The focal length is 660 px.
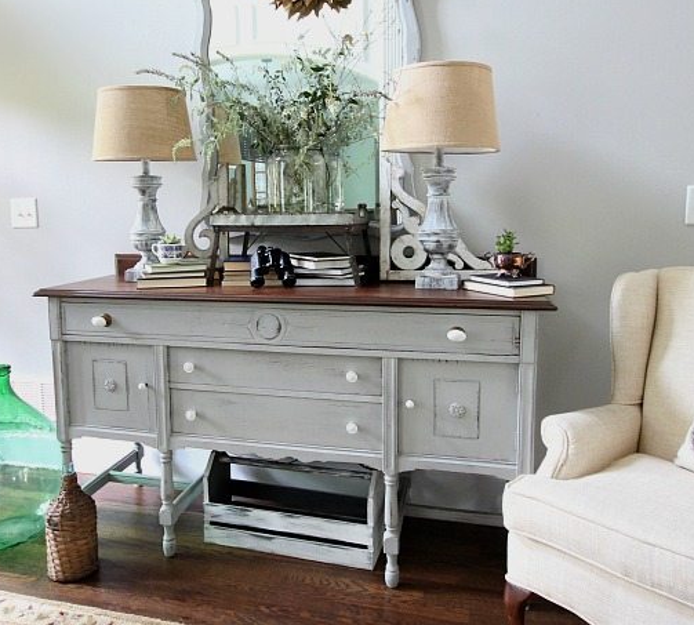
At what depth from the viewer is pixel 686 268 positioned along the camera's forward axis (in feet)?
5.95

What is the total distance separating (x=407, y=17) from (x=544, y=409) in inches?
51.5

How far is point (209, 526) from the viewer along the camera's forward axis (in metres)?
2.07

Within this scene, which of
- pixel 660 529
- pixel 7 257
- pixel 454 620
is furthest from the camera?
pixel 7 257

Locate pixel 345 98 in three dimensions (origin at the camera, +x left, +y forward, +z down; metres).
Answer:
(0.00, 2.03, -0.67)

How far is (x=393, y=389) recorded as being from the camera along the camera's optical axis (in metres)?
1.76

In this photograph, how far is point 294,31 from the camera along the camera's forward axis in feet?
6.79

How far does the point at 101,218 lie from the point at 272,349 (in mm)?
1022

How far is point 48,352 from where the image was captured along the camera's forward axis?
2.52 meters

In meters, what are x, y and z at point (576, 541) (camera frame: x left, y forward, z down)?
(-0.46, 1.39, 0.46)

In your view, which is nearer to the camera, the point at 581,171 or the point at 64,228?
the point at 581,171

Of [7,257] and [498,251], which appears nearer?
[498,251]

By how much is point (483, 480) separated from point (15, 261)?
6.29ft

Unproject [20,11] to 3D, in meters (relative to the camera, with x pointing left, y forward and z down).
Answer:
(1.22, 2.31, -1.13)

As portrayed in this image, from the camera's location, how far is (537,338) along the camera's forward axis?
5.47 ft

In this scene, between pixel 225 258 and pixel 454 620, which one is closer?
pixel 454 620

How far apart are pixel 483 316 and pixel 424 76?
25.2 inches

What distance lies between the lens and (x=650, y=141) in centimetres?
196

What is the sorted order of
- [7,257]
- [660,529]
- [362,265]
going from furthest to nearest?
1. [7,257]
2. [362,265]
3. [660,529]

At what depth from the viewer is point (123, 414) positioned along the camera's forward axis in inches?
76.4

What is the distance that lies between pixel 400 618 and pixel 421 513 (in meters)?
0.55

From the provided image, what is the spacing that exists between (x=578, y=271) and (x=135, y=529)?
5.37 ft

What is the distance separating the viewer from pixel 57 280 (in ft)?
8.13
